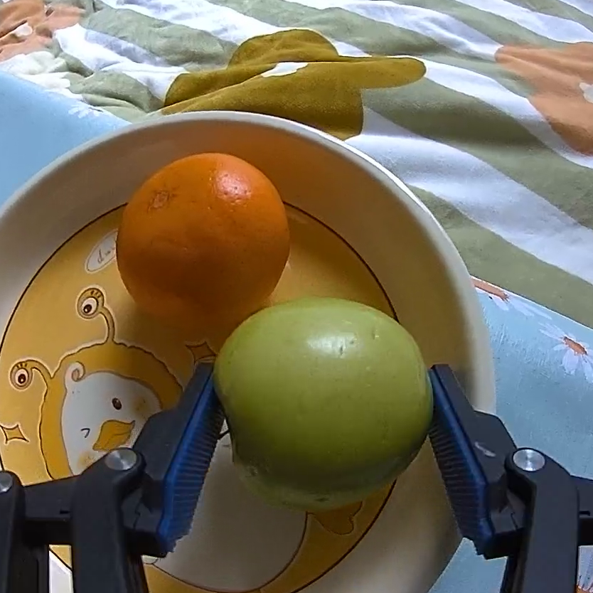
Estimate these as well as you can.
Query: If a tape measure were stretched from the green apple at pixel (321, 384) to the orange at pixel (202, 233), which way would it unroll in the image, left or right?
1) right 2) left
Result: 2) left
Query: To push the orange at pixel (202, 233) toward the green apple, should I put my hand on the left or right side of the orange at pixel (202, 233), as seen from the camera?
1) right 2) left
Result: 2) left
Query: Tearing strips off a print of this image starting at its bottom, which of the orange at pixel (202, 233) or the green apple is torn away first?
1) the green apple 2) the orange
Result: 1) the green apple
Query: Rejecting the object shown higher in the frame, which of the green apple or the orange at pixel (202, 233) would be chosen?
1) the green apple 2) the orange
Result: 1) the green apple
